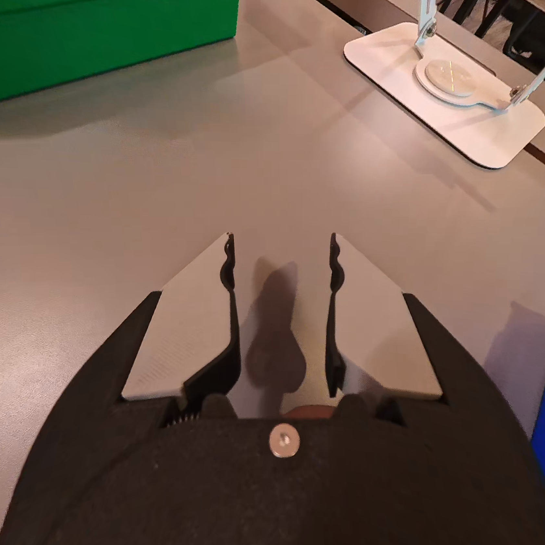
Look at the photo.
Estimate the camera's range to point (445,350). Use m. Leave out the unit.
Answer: 0.071
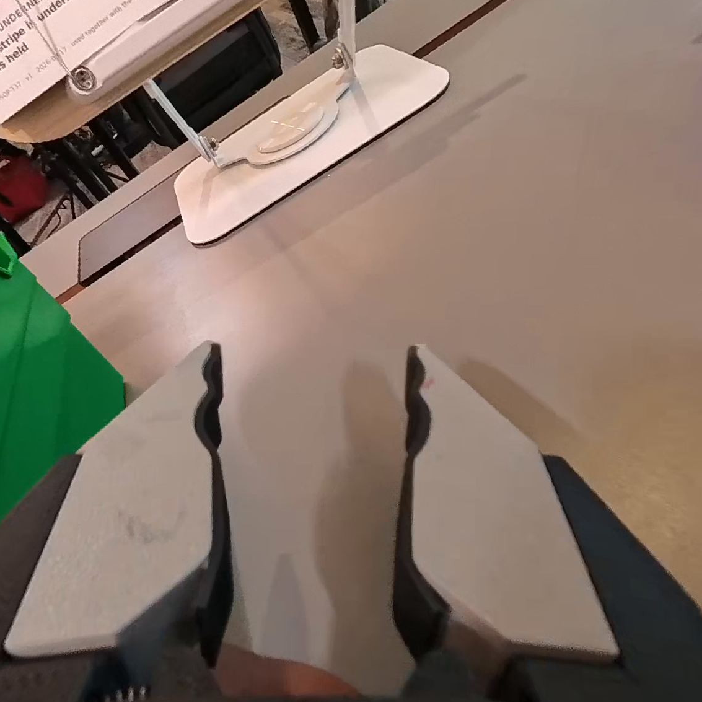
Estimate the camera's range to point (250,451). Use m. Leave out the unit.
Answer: 0.225
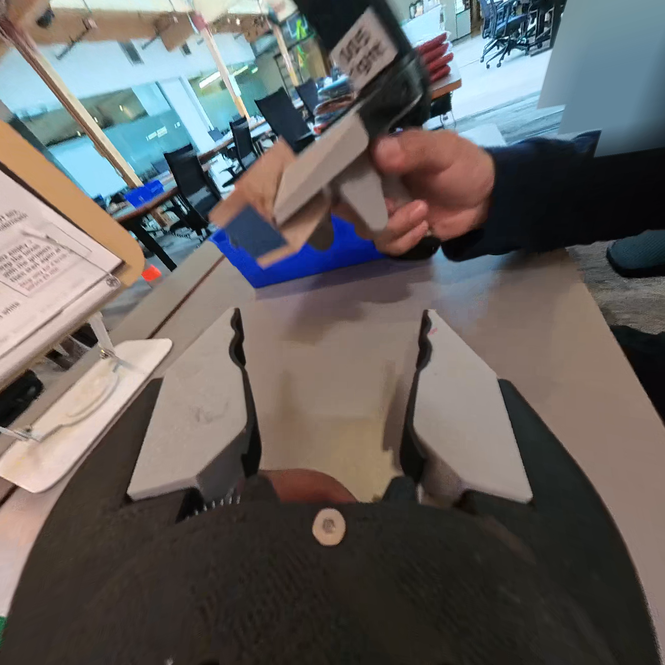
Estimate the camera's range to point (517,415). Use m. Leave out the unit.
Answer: 0.076
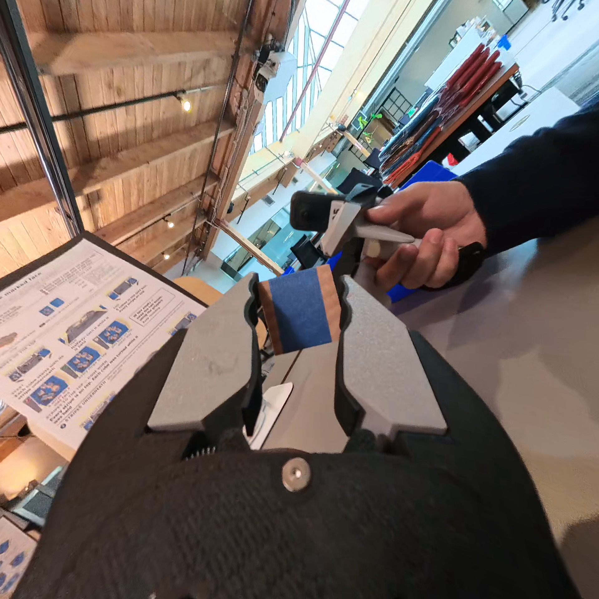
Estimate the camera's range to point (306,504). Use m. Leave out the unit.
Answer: 0.046
